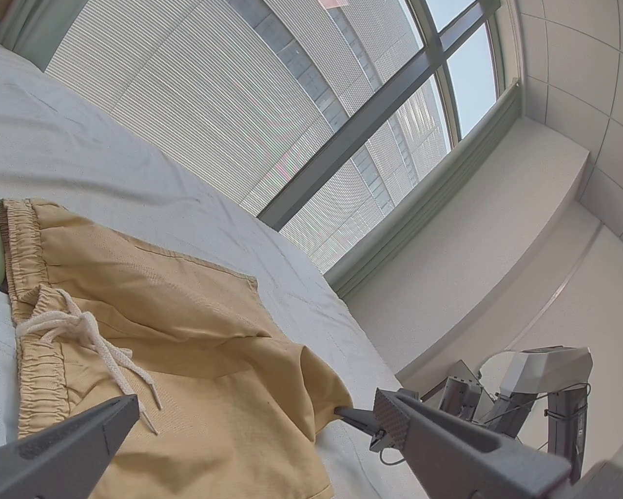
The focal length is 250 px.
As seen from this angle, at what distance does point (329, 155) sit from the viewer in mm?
1437

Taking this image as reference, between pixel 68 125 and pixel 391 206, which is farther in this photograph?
pixel 391 206

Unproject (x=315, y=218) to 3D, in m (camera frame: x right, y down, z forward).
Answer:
(0.031, -0.209, 1.715)

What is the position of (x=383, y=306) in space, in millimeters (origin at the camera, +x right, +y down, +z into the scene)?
(604, 451, 2061)

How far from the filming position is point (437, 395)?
1.995 m

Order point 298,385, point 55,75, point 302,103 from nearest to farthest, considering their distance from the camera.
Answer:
point 298,385, point 55,75, point 302,103

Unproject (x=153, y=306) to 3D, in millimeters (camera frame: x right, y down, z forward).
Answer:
(-137, 50, 188)

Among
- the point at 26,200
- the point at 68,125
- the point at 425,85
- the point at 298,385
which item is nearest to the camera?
the point at 26,200

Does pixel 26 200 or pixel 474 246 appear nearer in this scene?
pixel 26 200

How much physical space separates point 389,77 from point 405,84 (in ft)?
0.399

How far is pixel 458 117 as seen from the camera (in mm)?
1904

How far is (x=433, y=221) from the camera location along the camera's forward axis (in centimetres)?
214.8

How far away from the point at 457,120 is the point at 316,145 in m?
1.362

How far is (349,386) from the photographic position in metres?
0.562

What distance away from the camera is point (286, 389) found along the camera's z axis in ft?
0.915

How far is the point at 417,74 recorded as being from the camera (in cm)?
137.4

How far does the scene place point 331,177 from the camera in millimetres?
1576

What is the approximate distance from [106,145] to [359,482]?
0.869 meters

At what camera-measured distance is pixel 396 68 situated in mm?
1429

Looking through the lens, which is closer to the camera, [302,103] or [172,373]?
[172,373]

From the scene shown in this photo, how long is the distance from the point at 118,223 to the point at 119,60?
87.6 cm

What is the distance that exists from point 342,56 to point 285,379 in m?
1.531

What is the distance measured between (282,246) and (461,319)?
1552 mm
